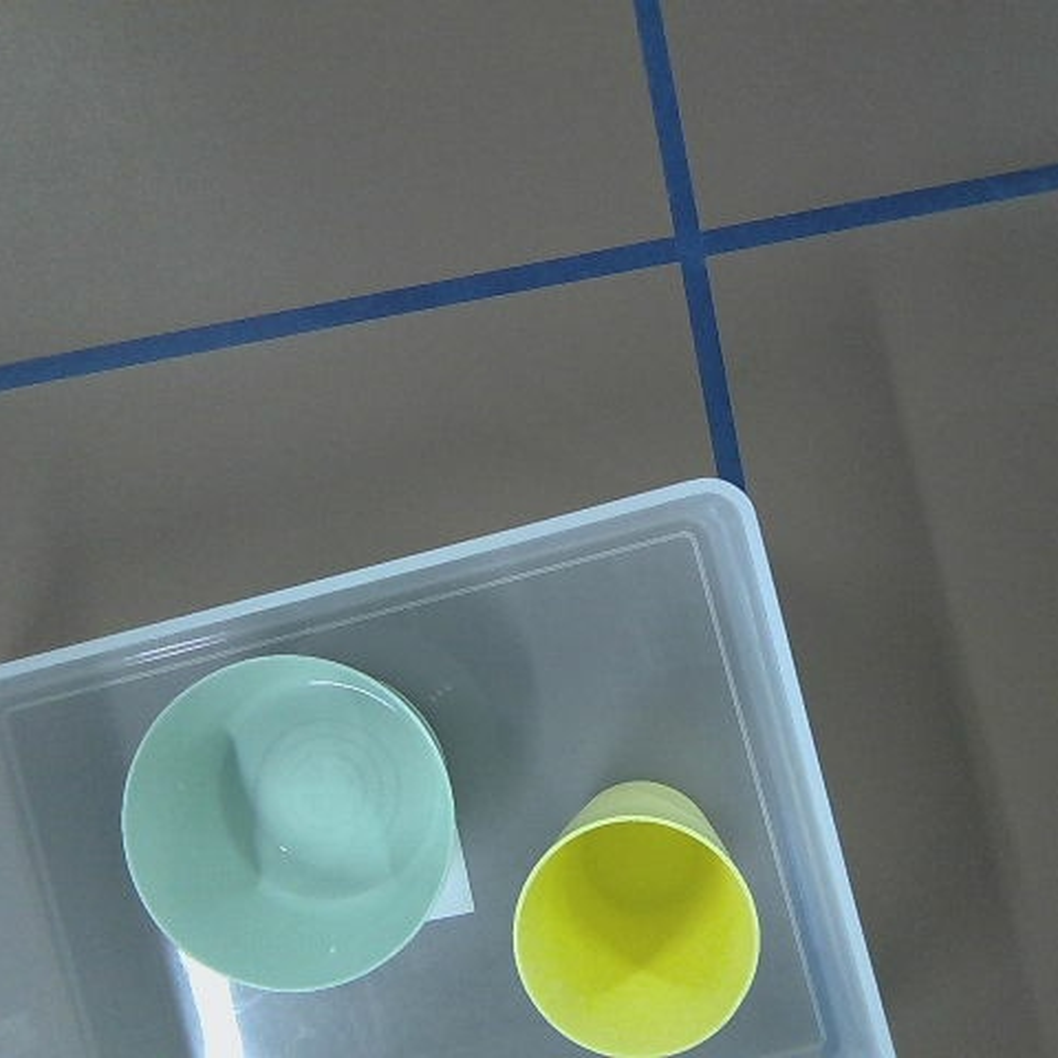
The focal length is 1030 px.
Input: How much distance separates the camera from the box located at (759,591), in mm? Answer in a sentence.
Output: The distance between the lens and the box located at (759,591) is 320 mm.
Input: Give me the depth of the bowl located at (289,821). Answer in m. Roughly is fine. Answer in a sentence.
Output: From the viewpoint of this photo, the bowl located at (289,821) is 0.40 m away.
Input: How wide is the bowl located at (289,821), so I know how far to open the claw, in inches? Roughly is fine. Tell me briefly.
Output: Measured across, the bowl located at (289,821) comes to 5 in.
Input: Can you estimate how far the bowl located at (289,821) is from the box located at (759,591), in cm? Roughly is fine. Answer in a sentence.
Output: Measured point to point, the box located at (759,591) and the bowl located at (289,821) are 21 cm apart.
